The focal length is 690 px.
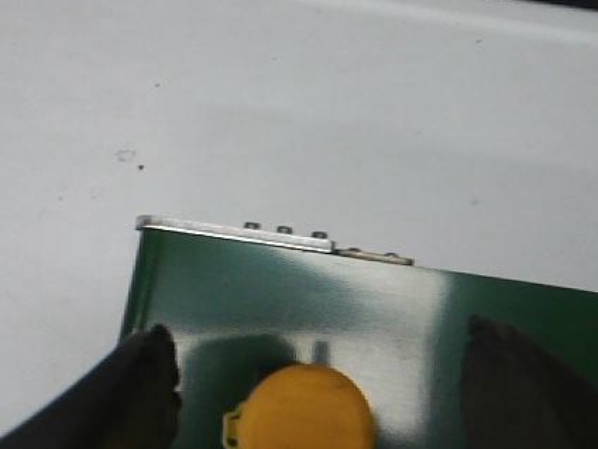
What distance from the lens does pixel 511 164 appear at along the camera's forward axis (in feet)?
1.194

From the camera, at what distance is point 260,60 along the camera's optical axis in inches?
14.51

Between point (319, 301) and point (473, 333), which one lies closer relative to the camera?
point (473, 333)

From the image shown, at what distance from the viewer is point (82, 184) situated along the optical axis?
1.144 ft

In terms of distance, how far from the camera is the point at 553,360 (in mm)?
99

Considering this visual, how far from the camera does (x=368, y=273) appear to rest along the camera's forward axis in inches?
10.95

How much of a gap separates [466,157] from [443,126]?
2.1 centimetres

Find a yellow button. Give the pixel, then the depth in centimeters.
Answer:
(302,435), 20.3 centimeters

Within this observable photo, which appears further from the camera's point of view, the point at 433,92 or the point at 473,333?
the point at 433,92

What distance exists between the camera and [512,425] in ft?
0.322

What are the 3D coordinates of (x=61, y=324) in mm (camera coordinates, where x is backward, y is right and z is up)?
(-334, -113, -47)

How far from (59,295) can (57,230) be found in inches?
1.25

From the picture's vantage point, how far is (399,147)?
363mm

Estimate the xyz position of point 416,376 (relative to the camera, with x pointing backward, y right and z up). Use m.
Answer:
(-0.272, 0.046, -0.059)

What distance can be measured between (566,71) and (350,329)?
0.675 ft

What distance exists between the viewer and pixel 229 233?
0.906 ft

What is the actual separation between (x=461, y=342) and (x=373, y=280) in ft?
0.141

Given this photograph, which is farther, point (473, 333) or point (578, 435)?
point (473, 333)
